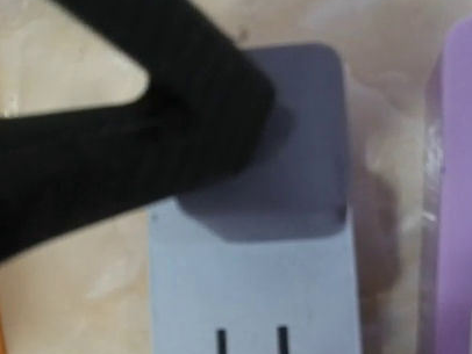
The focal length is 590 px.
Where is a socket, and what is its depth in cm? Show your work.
Location: (254, 258)
Edges: (150, 286), (354, 274)
Span in the image = √((354 − 150)² + (286 − 274)²) = 204 px
Physical span ≈ 4.3 cm
Distance from the camera = focal length × physical span / span in the image = 590 × 4.3 / 204 = 12.4 cm
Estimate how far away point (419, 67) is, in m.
0.151
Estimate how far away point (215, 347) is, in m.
0.122
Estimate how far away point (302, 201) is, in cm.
8.9
